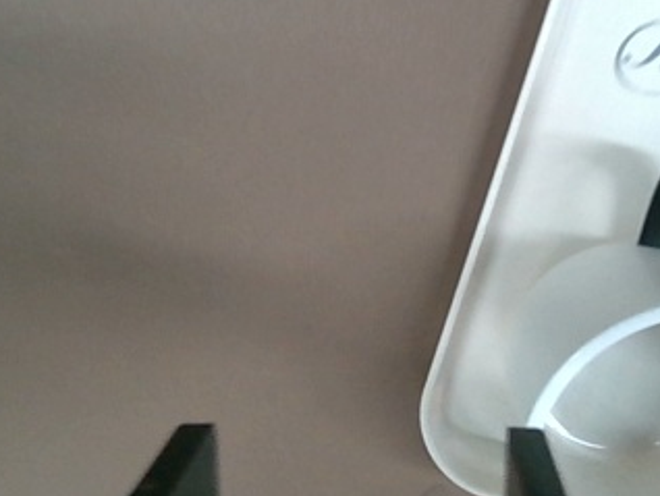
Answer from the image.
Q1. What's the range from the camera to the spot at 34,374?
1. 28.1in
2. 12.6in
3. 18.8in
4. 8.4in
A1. 2

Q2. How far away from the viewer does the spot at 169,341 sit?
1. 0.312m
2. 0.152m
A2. 1

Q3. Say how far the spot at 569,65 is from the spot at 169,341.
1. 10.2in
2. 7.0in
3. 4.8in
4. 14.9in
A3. 2

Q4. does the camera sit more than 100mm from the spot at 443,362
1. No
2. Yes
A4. 2

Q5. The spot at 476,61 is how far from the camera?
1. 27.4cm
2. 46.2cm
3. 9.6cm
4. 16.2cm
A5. 1

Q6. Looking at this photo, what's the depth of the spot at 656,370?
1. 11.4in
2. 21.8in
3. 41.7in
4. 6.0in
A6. 1

